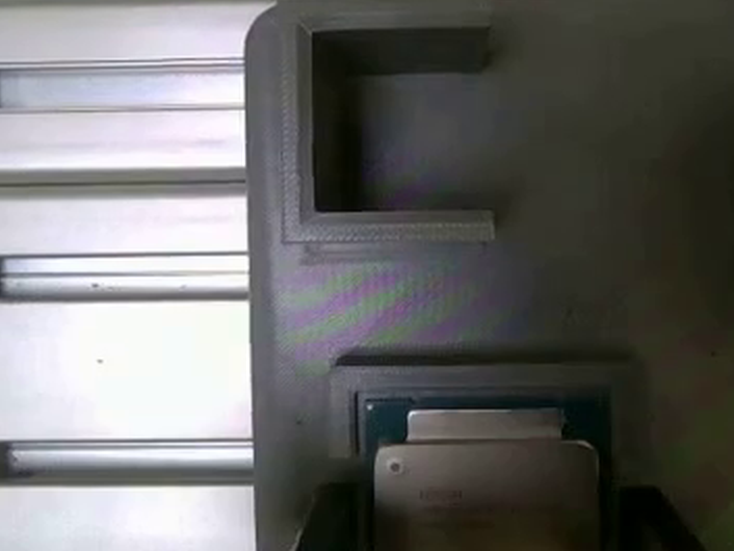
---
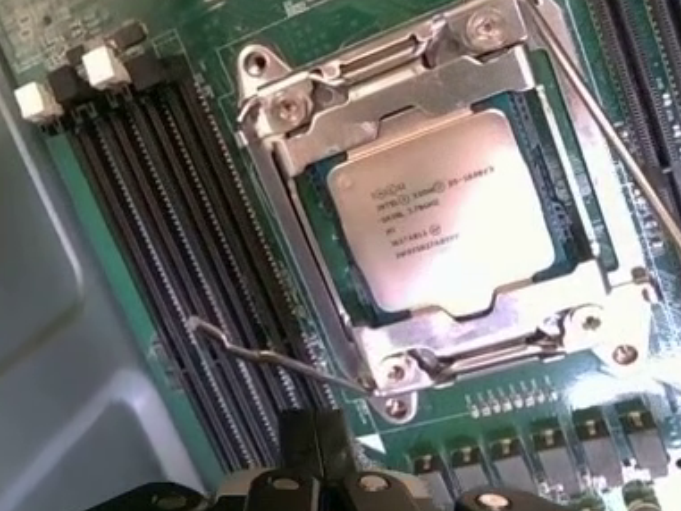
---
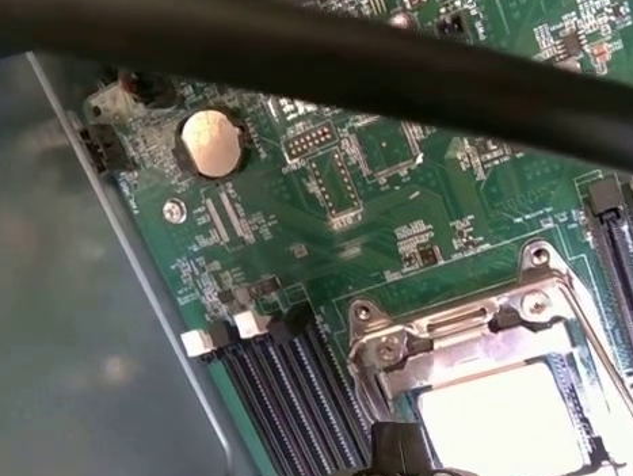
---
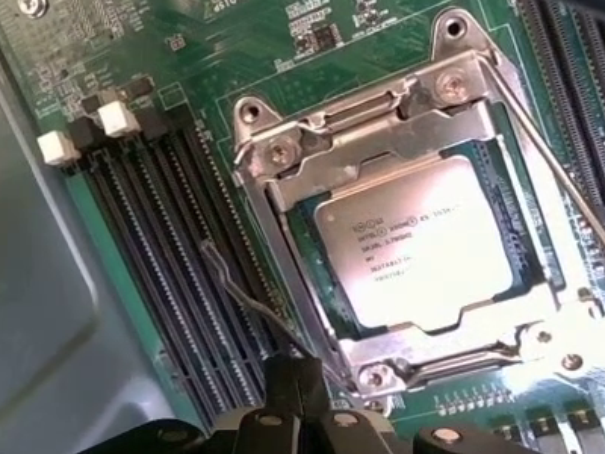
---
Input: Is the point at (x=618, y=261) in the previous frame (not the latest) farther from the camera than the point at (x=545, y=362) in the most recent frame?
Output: Nope.
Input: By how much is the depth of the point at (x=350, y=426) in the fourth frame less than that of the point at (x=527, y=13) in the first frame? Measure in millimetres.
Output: 47 mm.
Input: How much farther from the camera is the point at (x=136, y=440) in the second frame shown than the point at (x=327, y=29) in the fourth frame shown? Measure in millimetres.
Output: 42 mm.
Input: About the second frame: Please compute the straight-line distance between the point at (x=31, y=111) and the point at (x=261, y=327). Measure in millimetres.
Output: Approximately 79 mm.
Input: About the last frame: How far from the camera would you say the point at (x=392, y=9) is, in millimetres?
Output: Approximately 147 mm.
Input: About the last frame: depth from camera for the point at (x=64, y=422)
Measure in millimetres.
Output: Approximately 151 mm.
